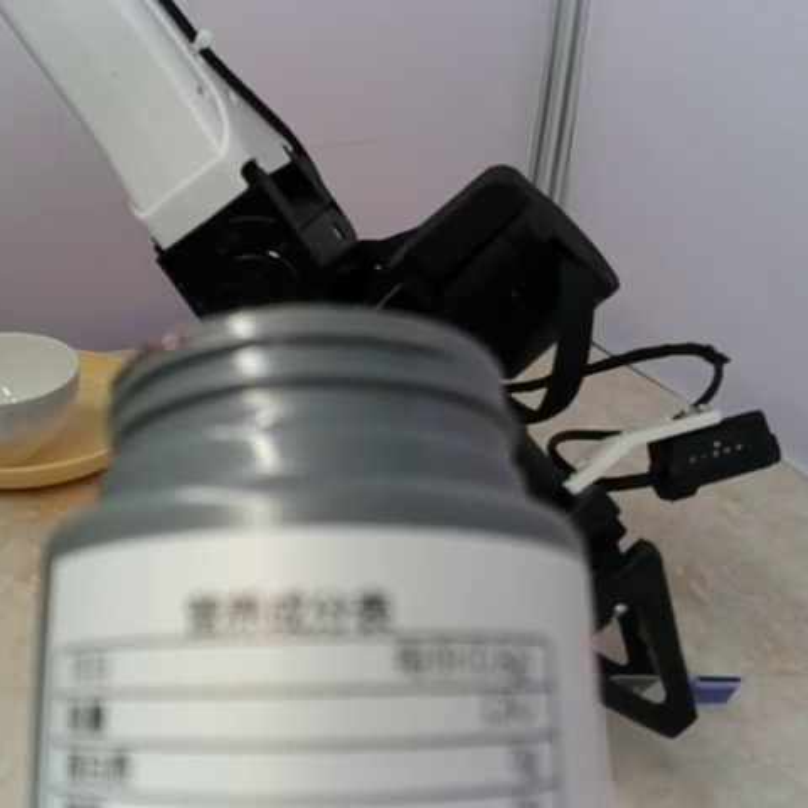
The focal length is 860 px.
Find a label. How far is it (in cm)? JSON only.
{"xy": [334, 665], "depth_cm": 5.4}
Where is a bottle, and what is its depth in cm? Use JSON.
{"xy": [315, 601], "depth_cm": 5.5}
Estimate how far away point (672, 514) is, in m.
0.579
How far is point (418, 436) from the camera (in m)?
0.068
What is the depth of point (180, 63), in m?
0.318
